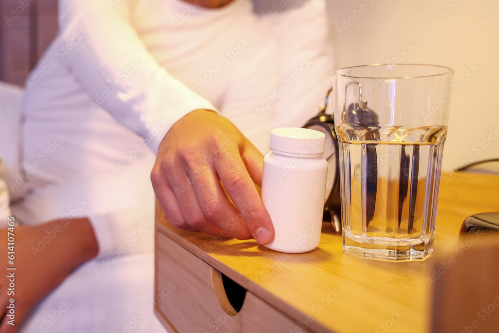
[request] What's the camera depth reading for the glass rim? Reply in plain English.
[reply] I'd say 29.6 centimeters.
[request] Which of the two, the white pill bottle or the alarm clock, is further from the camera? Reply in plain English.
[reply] That's the alarm clock.
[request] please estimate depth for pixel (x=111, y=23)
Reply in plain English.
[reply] 53.2 centimeters, roughly.
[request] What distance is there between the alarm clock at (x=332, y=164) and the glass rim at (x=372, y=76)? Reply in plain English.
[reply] My estimate is 10.7 centimeters.
